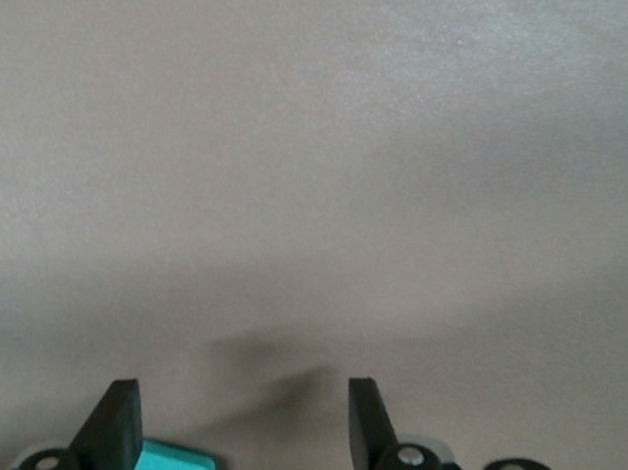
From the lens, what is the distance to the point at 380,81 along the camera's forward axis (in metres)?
0.183

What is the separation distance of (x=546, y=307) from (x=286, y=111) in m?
0.110

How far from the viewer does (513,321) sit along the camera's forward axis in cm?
19.1

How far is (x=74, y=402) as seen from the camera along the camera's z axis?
18.8 centimetres

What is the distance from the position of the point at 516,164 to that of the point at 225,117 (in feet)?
0.325

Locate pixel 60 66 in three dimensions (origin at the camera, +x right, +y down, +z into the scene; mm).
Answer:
(-86, -57, 178)

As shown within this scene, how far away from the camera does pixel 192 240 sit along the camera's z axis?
0.185 m

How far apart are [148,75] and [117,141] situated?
0.025 meters

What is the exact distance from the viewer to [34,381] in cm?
18.7

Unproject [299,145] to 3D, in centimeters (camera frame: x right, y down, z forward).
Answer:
(-0.5, -3.0, 18.4)

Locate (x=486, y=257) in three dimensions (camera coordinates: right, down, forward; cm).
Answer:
(5.8, 0.7, 18.9)

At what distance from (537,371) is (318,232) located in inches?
3.45

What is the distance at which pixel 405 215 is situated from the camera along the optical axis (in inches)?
7.36

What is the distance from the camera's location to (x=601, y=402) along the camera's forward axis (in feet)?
0.639

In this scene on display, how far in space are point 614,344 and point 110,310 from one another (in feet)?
0.562

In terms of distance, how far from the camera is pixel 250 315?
7.39 inches

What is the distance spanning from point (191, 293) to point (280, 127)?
0.064 metres

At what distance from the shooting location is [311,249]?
0.187m
